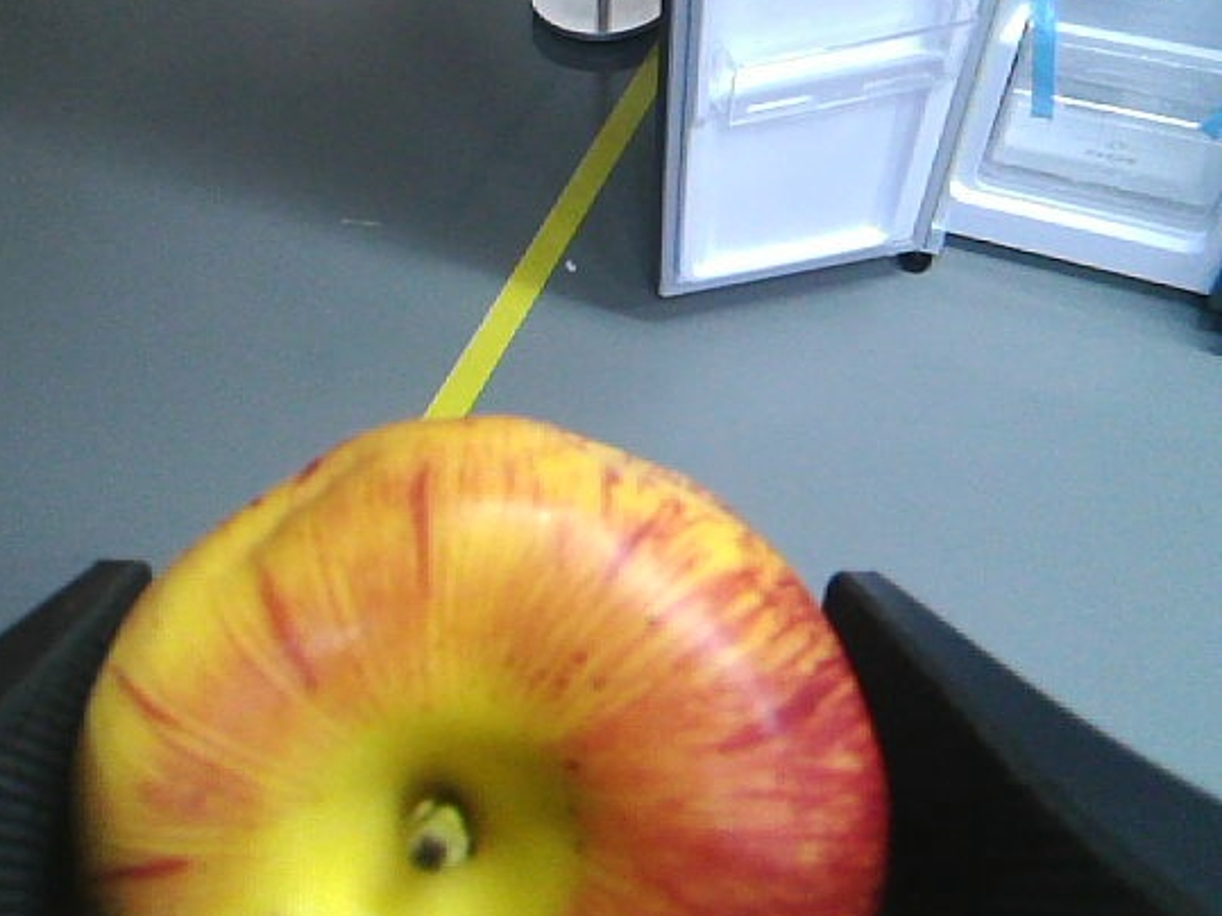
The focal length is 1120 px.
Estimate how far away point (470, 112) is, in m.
1.95
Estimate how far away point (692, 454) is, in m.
1.46
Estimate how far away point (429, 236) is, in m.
1.76
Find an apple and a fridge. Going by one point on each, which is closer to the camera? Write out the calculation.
Apple: pixel (484, 688), depth ≈ 9.0 cm
Fridge: pixel (921, 51), depth ≈ 127.3 cm
Depths: 9.0 < 127.3
Answer: apple
